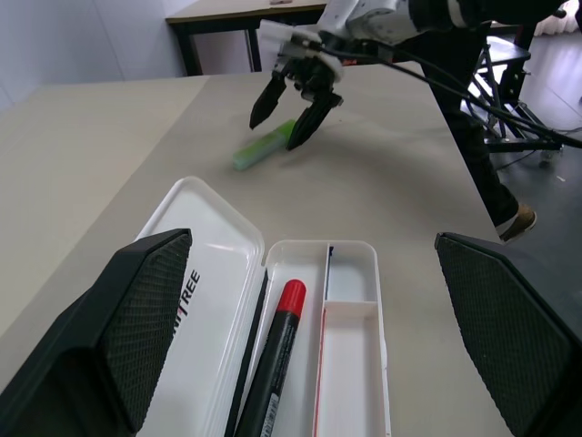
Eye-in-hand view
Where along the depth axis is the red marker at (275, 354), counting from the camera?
22.8 centimetres
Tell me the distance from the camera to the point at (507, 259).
7.3 centimetres
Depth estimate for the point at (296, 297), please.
26.2 centimetres
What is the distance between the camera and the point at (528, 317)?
6.4 centimetres
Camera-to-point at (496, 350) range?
7.3 centimetres
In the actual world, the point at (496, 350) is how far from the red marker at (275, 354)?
17.3 centimetres
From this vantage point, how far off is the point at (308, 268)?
29.5 centimetres
